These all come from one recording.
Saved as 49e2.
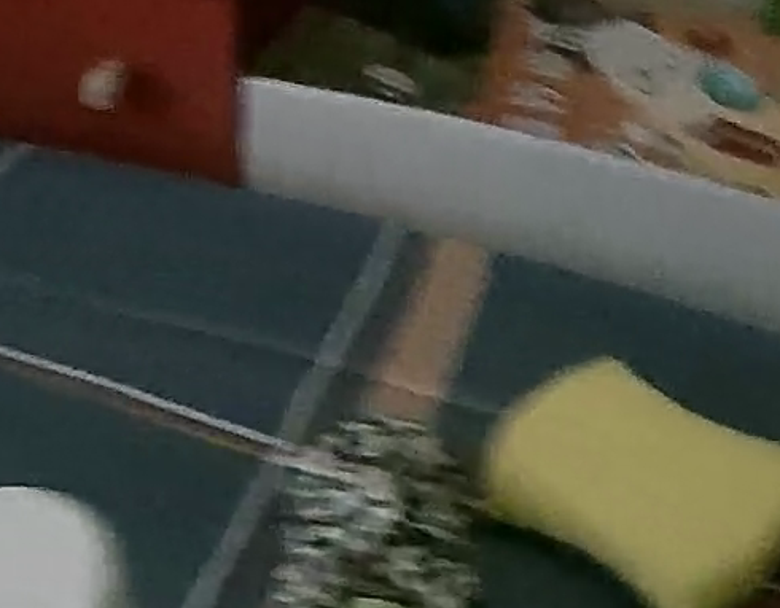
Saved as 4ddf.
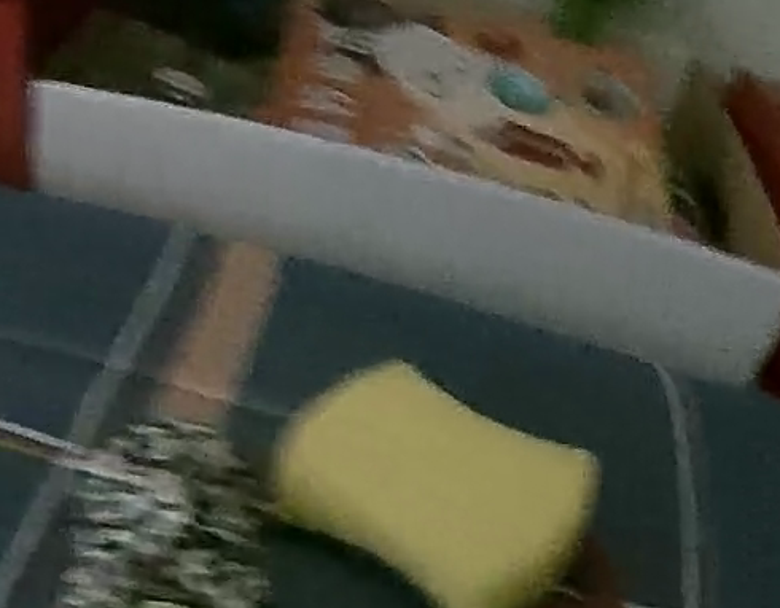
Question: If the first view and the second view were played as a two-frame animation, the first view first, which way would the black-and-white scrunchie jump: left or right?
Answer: left

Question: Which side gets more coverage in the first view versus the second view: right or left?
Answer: left

